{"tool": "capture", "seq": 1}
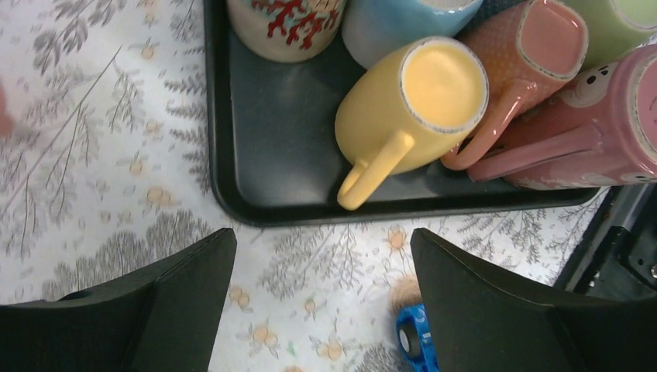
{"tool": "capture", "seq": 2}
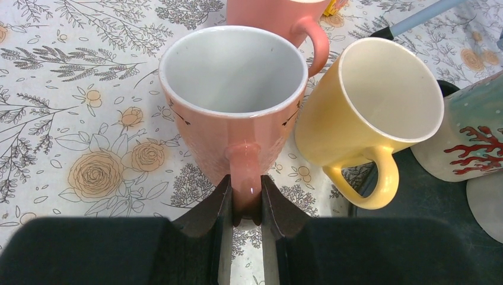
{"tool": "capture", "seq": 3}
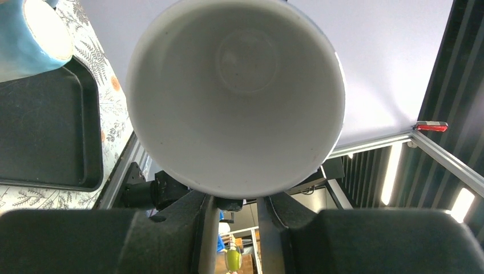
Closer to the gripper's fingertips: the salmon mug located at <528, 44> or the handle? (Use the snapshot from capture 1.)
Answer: the handle
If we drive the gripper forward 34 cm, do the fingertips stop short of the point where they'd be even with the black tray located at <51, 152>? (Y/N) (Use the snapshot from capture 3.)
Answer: N
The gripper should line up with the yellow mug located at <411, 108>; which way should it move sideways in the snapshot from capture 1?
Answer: right
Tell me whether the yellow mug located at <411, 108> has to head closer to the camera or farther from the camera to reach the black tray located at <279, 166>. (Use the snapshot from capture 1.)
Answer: farther
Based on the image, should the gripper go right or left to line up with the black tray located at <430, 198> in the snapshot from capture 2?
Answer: right
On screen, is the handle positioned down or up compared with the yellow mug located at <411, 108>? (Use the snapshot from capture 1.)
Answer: down
